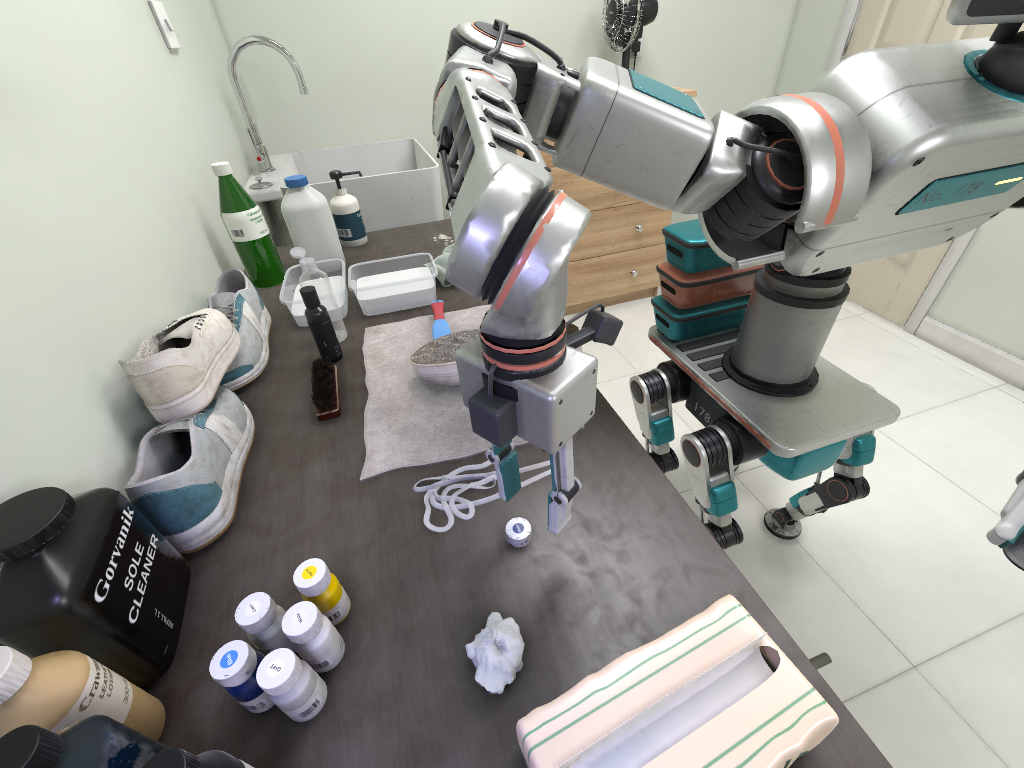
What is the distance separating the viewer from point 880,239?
66.0 centimetres

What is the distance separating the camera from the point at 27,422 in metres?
0.41

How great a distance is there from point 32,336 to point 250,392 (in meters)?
0.30

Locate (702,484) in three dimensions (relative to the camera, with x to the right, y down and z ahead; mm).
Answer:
(411, 217, 961)

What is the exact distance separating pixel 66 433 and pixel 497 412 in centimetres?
46.7

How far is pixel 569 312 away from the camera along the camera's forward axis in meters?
2.33

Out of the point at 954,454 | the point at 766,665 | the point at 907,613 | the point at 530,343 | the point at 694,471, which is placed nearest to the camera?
the point at 530,343

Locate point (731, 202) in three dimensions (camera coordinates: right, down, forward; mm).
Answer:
(276, -228, 559)

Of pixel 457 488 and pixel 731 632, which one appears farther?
pixel 457 488

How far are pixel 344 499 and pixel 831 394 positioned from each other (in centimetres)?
96.9

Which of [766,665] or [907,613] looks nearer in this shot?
[766,665]

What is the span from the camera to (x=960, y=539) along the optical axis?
125.7cm

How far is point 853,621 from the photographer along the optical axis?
1106 millimetres

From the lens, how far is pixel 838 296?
824mm

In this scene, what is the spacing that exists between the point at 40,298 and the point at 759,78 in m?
3.00

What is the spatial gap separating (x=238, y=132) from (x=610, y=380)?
63.58 inches

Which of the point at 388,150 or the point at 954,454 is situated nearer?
the point at 954,454

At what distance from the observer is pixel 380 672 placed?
1.324ft

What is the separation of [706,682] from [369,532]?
1.197ft

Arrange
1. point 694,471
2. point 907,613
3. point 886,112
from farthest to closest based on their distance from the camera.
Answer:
point 907,613 > point 694,471 > point 886,112

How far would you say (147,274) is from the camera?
0.69 meters

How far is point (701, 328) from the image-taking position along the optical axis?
1098mm

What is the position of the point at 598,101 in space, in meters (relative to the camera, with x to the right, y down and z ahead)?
(0.093, -0.305, 0.480)
